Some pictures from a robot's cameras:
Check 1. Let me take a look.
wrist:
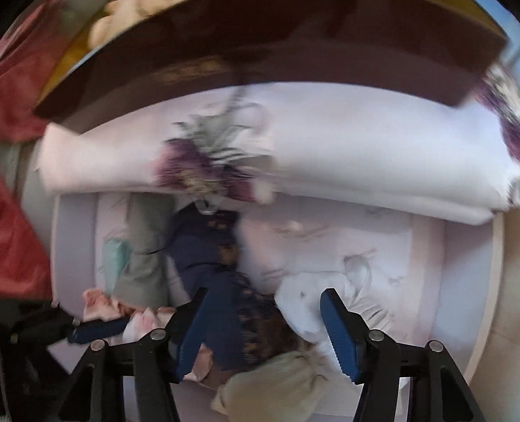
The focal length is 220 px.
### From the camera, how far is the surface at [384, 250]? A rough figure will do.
19 cm, roughly.

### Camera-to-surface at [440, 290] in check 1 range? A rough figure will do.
Looks like 16 cm.

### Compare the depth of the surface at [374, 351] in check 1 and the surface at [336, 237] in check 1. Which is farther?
The surface at [336, 237] in check 1, I'd say.

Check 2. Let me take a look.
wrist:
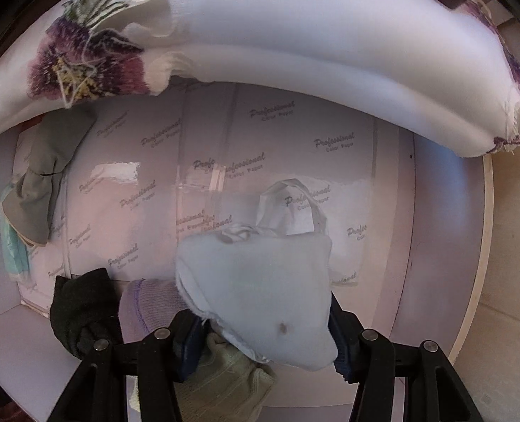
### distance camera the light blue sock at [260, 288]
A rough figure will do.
8 cm.

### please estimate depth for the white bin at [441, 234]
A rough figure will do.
The depth is 14 cm.

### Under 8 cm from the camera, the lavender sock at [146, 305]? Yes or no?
no

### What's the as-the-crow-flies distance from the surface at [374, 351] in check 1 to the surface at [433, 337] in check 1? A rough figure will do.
Looks like 20 cm.

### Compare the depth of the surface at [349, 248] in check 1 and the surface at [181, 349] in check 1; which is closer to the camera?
The surface at [181, 349] in check 1 is nearer.

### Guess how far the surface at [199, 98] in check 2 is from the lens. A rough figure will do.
18 cm from the camera.

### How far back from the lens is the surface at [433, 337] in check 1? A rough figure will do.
Estimated at 15 cm.

